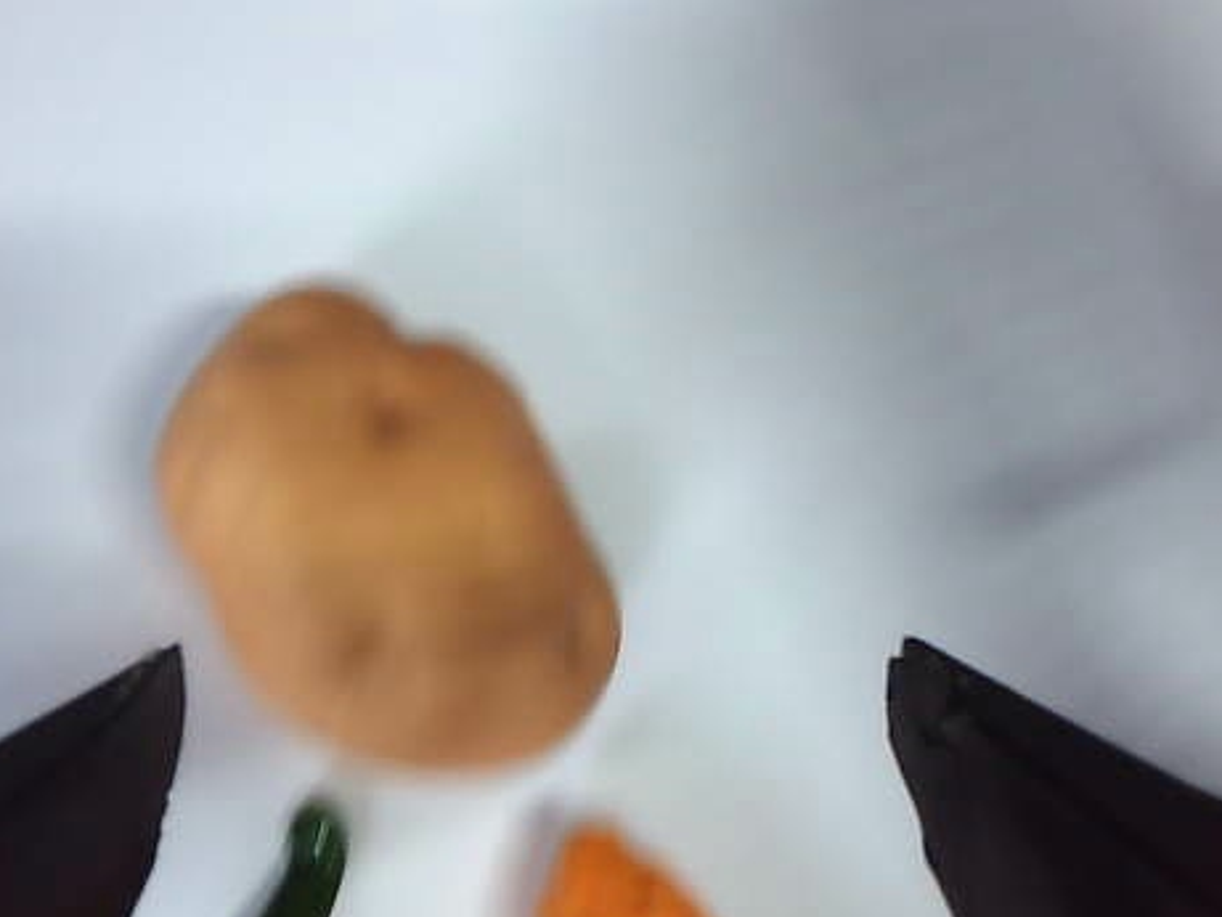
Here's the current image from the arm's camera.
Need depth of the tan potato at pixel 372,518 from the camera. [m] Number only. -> 0.192
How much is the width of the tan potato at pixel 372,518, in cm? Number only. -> 6.3
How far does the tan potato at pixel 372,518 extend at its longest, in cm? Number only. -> 8.9
